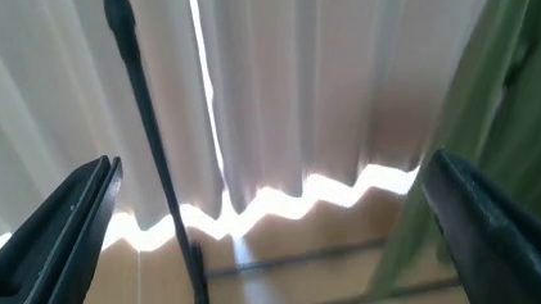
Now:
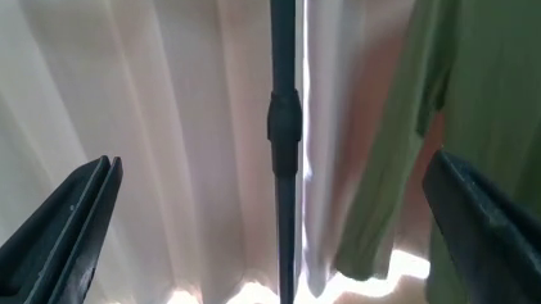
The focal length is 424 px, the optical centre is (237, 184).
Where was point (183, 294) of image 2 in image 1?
[122, 215]
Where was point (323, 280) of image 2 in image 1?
[244, 197]
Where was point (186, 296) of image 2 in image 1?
[125, 217]
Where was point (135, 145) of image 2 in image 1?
[57, 67]
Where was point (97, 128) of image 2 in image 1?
[19, 49]
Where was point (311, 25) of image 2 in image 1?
out of view
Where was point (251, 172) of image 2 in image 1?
[167, 96]
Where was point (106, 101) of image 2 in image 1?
[25, 24]
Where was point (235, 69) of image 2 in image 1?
out of view
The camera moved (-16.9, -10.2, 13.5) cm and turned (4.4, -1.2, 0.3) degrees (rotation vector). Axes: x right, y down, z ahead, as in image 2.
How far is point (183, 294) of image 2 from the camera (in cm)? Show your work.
Same point in image 1: (122, 215)
Lens distortion: small
Corrected for the turn = (122, 215) rotated by (-4.4, 1.2, -0.3) degrees = (131, 248)
Shift in x = 131 − 183 = -52 px
Pixels from centre = 131 − 237 = -106 px
Depth = (focal length × move right − pixels from centre × move ahead) / shift = (424 × (-16.9) − (-106) × 13.5) / (-52) = (-7165.6 − (-1431)) / (-52) = -5734.6 / (-52) = 110.3 cm
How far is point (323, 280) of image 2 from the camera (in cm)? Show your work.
Same point in image 1: (244, 197)
Lens distortion: small
Corrected for the turn = (244, 197) rotated by (-4.4, 1.2, -0.3) degrees = (253, 230)
Shift in x = 253 − 323 = -70 px
Pixels from centre = 253 − 237 = 16 px
Depth = (focal length × move right − pixels from centre × move ahead) / shift = (424 × (-16.9) − 16 × 13.5) / (-70) = (-7165.6 − 216) / (-70) = -7381.6 / (-70) = 105.5 cm
